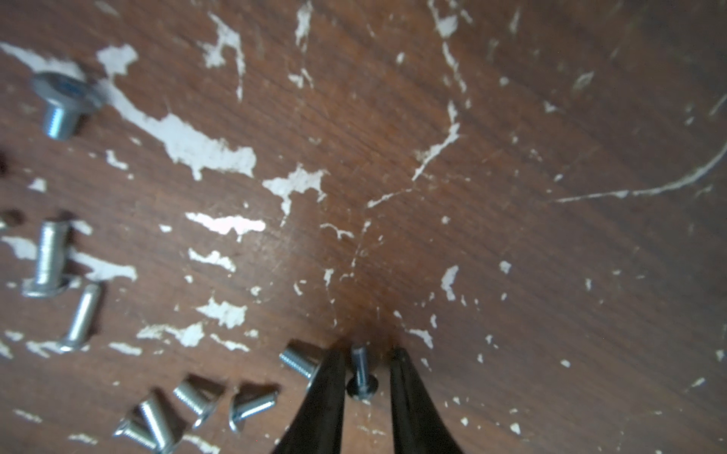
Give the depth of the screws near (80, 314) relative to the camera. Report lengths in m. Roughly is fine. Around 0.08 meters
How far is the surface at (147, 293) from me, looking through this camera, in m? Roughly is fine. Around 0.09 meters
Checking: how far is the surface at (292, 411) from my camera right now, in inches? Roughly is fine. Around 4 inches
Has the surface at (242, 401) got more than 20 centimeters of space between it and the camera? No
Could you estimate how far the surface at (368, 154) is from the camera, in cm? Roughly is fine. Around 7 centimeters
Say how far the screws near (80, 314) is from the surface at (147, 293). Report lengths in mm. Around 21 millimeters
